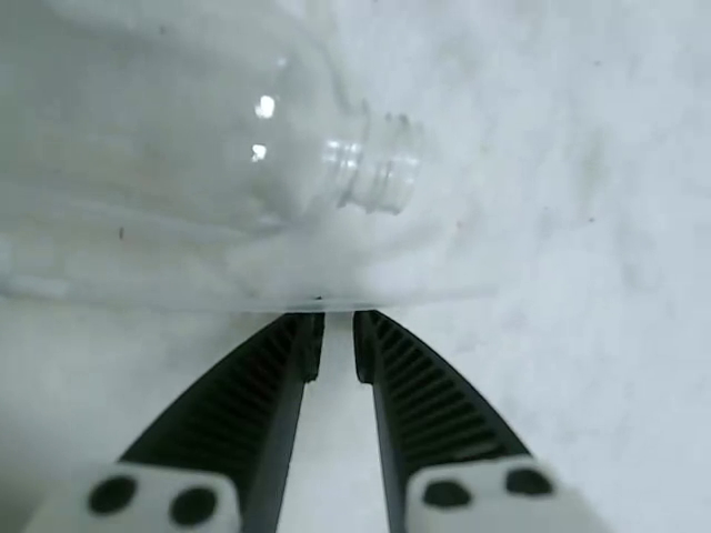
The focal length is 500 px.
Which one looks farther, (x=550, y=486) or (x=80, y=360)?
(x=80, y=360)

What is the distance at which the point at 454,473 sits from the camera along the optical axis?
0.263ft

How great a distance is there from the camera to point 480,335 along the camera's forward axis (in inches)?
5.84

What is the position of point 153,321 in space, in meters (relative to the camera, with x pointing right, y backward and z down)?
(-0.055, -0.131, 0.014)

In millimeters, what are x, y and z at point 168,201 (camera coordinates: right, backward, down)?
(-47, -121, -16)

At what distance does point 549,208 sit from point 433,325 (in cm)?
4.7

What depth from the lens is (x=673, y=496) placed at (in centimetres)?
17.1

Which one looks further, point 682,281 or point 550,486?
point 682,281

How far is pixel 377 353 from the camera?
0.116 meters

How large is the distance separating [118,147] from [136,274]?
0.105 feet

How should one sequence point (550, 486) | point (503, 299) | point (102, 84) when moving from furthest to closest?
point (503, 299)
point (102, 84)
point (550, 486)

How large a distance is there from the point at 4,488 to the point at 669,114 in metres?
0.210

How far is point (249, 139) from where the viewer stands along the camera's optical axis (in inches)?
4.91

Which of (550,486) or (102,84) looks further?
(102,84)

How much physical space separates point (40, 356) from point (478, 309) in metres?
0.118

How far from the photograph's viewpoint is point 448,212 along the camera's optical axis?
139 millimetres

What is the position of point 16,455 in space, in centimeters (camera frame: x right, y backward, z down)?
(-9.2, -13.2, 5.0)

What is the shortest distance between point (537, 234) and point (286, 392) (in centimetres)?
8.5

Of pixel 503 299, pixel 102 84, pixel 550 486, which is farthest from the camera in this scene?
pixel 503 299

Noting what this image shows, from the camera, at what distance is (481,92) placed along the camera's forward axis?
0.436 feet

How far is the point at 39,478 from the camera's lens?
0.134m

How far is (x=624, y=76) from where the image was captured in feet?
0.454

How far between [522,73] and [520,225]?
4.1 cm
